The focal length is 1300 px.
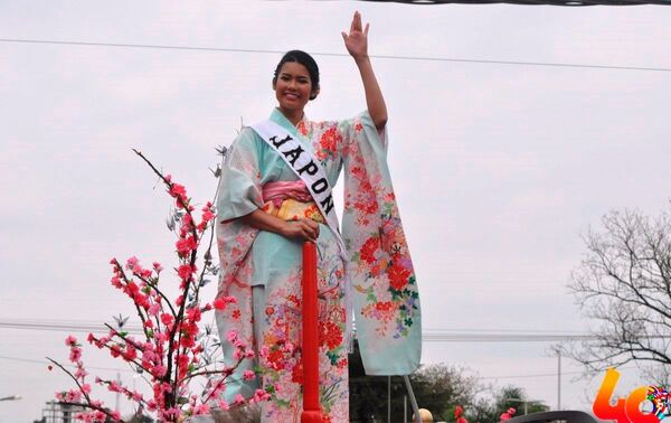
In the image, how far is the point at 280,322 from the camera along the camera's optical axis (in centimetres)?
530

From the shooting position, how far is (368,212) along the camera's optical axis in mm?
5609

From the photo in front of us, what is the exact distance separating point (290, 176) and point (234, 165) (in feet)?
0.78

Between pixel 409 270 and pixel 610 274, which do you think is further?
pixel 610 274

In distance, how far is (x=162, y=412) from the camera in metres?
3.83

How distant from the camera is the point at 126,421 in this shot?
3969 mm

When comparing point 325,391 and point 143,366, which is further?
point 325,391

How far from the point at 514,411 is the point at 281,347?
1204mm

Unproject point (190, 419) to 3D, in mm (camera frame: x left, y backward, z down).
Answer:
(446, -4020, 640)

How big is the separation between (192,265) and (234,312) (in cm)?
132

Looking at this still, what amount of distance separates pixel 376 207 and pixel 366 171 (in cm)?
16

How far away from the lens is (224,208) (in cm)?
536

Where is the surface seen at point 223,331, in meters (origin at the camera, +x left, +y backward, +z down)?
(0.46, -5.30, 0.49)

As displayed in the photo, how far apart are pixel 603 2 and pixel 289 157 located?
55.5 inches

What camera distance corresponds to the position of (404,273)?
220 inches

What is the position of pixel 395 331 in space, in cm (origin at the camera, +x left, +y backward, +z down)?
(-25, -551, 51)

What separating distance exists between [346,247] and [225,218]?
1.86 ft

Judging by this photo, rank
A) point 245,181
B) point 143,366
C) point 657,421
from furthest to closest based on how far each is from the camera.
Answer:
point 657,421
point 245,181
point 143,366

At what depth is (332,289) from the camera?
5445mm

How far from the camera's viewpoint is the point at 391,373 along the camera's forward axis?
544cm

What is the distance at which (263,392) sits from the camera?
4.20 meters

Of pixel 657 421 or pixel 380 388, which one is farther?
pixel 380 388

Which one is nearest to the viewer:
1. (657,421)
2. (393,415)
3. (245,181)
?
(245,181)
